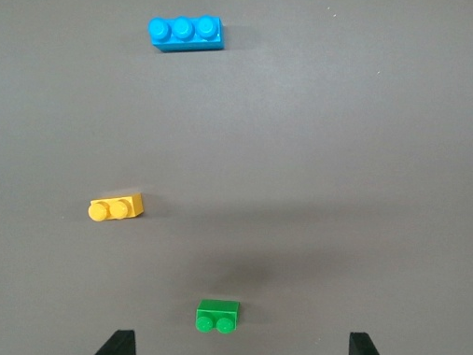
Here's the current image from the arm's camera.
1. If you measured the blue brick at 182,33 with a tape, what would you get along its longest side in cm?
around 9.5 centimeters
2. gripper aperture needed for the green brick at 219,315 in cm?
around 6.5 centimeters
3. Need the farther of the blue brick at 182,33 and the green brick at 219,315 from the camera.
the green brick
